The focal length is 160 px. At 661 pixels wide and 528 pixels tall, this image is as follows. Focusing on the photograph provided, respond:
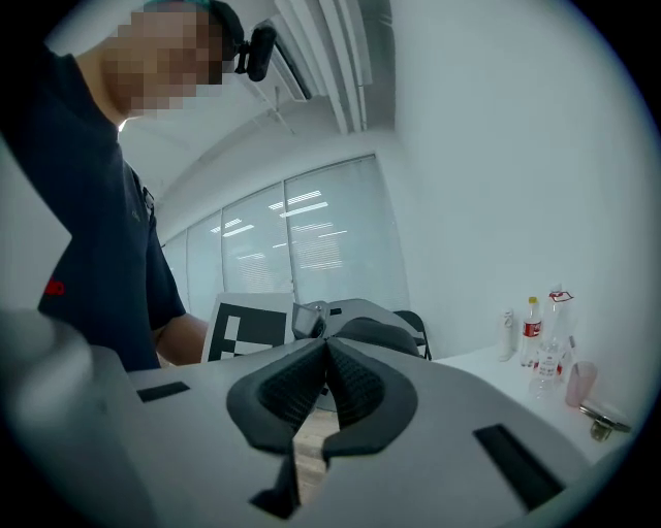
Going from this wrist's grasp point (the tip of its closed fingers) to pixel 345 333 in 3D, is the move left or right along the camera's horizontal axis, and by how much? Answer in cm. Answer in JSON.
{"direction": "right", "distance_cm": 2.0}

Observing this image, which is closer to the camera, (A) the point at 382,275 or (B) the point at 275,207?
(A) the point at 382,275

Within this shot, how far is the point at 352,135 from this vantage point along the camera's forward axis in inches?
62.60

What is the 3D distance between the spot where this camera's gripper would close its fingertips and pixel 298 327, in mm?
19

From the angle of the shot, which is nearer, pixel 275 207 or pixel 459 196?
pixel 459 196

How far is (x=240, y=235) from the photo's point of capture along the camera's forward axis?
6.427 ft

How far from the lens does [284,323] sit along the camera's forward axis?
11.5 centimetres

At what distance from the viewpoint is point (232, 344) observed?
0.096 metres

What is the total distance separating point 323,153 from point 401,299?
1855 millimetres

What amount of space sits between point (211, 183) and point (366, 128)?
8.687 feet

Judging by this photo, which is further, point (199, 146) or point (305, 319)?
point (199, 146)

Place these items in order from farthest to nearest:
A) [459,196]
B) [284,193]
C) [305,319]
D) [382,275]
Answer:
[284,193]
[382,275]
[459,196]
[305,319]

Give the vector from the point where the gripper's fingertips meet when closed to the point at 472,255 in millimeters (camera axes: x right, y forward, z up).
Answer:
(782, 546, 85)

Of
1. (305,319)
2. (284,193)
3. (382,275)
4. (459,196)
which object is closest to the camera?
(305,319)

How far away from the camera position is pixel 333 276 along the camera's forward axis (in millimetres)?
1551

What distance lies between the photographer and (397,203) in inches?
54.69

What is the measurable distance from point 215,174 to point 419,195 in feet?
10.409

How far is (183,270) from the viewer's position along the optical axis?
2335 millimetres

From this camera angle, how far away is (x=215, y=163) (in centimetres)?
228.7

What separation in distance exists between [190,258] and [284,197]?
213.1cm

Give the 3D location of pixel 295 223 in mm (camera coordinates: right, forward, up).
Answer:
(-349, 1721, 431)

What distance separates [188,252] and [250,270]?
1.680 meters

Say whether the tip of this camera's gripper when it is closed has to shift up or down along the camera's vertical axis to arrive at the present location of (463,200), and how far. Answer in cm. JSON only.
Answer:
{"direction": "up", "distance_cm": 38.2}

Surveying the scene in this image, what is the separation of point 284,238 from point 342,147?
1287 mm

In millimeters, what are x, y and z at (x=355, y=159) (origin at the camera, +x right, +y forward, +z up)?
(329, 1569, 1156)

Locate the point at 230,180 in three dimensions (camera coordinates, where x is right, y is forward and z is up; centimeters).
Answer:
(-151.9, 209.1, 127.7)

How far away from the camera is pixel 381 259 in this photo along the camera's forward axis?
1.425 metres
